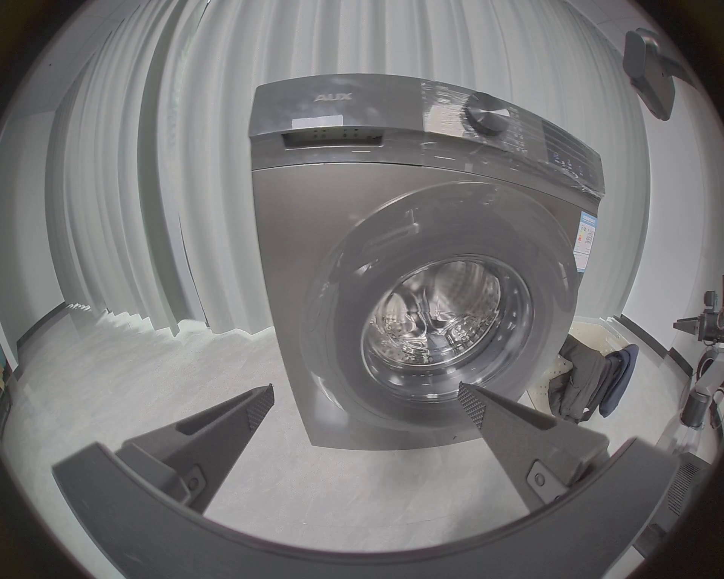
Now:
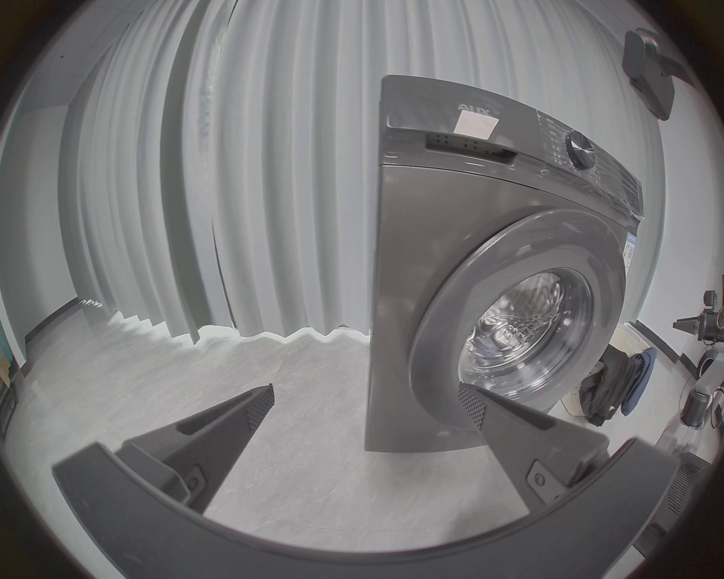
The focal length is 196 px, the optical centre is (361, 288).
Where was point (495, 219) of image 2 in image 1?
[369, 206]
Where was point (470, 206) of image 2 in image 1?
[336, 196]
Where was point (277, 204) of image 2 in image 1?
[237, 207]
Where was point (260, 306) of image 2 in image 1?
[228, 305]
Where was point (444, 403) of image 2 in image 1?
[358, 401]
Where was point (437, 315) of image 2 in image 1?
[313, 309]
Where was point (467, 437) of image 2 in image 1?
[411, 438]
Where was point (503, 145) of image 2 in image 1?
[365, 125]
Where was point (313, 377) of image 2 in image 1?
[273, 374]
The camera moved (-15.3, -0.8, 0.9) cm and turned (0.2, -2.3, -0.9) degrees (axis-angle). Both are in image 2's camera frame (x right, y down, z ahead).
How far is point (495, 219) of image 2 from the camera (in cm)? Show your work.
In image 1: (369, 206)
Lens distortion: too large to triangulate
Depth by eye ≈ 21.5 cm
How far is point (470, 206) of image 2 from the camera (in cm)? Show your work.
In image 1: (336, 196)
Lens distortion: too large to triangulate
Depth by eye ≈ 21.3 cm
